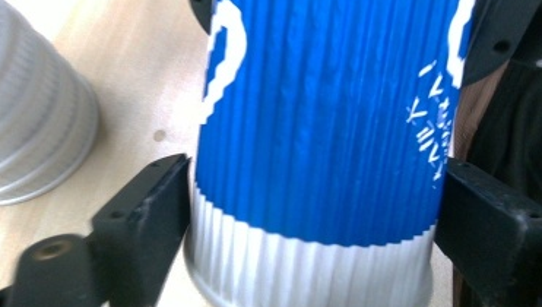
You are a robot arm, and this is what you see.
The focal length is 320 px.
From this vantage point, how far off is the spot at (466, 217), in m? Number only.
0.070
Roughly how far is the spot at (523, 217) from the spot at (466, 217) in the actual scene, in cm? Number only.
1.3
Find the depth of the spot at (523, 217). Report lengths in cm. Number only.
5.8
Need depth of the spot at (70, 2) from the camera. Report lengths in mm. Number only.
187
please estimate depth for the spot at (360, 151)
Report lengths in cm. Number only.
5.6
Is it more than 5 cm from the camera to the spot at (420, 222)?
yes
